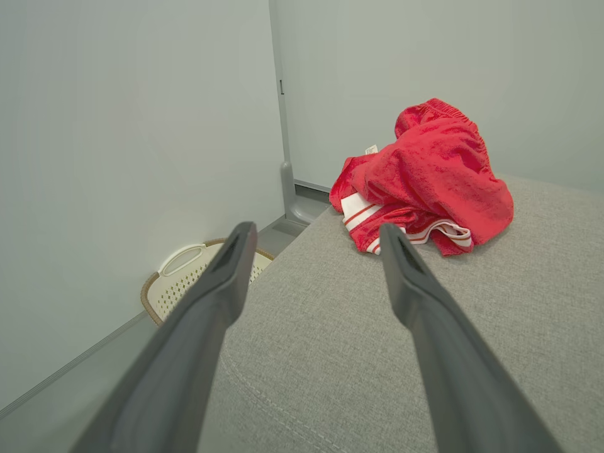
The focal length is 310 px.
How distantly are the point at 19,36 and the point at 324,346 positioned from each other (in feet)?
1.70

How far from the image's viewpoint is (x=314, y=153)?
1.04 m

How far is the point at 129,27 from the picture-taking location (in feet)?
1.51

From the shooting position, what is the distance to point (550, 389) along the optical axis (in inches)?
8.52

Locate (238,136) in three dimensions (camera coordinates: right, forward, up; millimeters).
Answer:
(-143, 702, 206)

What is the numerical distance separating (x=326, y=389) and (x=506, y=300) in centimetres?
18.2

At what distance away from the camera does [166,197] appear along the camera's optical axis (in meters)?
0.61

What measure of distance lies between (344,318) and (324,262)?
0.08 metres

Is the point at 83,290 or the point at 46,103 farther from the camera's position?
the point at 83,290

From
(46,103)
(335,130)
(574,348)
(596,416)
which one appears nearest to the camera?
(596,416)

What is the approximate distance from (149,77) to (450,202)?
1.670 ft

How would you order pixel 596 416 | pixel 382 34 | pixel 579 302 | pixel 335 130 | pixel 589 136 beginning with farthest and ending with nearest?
1. pixel 335 130
2. pixel 382 34
3. pixel 589 136
4. pixel 579 302
5. pixel 596 416

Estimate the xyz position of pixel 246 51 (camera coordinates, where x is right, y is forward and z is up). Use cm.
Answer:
(-11.7, 64.5, 37.6)

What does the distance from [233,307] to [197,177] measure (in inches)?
24.21

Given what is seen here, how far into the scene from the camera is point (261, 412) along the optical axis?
24.5cm

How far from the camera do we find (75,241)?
0.51 m

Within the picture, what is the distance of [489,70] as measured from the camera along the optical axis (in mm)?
664

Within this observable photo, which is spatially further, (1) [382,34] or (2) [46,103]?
(1) [382,34]

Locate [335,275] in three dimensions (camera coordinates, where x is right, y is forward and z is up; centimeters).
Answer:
(3.7, 32.9, -5.3)

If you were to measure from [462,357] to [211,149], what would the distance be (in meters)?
0.66

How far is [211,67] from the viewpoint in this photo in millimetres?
590

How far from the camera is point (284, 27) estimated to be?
0.88 m

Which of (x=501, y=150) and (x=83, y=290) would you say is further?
(x=501, y=150)
